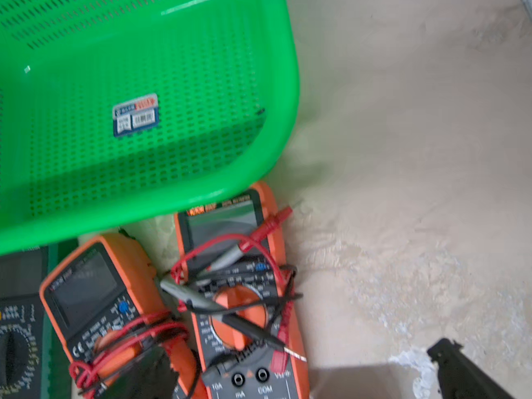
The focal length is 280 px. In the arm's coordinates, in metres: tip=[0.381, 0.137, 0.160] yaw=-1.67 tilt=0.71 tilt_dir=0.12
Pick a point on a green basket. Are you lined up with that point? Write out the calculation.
Green basket: at (43, 44)
Spot straight below the gripper: (335, 312)
Error right in the image ≈ -0.330 m
Error up in the image ≈ 0.268 m
Image right, in the arm's axes = (cos(yaw), sin(yaw)) = (cos(-1.67), sin(-1.67)) = (-0.099, -0.995)
Image up, in the arm's axes = (-sin(yaw), cos(yaw)) = (0.995, -0.099)
Move = error right * image right + error up * image up = -0.330 * (-0.099, -0.995) + 0.268 * (0.995, -0.099) = (0.299, 0.302) m
Target = tip + move = (0.381, 0.137) + (0.299, 0.302) = (0.680, 0.439) m
Length of the move = sqrt(0.299^2 + 0.302^2) = 0.425 m
Lined up (within 0.02 m)? 0.425 >= 0.02, so no
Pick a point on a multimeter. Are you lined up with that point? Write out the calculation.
Multimeter: at (257, 397)
Spot straight below the gripper: (335, 312)
Error right in the image ≈ -0.057 m
Error up in the image ≈ -0.056 m
Image right, in the arm's axes = (cos(yaw), sin(yaw)) = (cos(-1.67), sin(-1.67)) = (-0.099, -0.995)
Image up, in the arm's axes = (-sin(yaw), cos(yaw)) = (0.995, -0.099)
Move = error right * image right + error up * image up = -0.057 * (-0.099, -0.995) + (-0.056) * (0.995, -0.099) = (-0.050, 0.062) m
Target = tip + move = (0.381, 0.137) + (-0.050, 0.062) = (0.331, 0.199) m
Length of the move = sqrt((-0.050)^2 + 0.062^2) = 0.080 m
Lined up (within 0.02 m)? 0.080 >= 0.02, so no
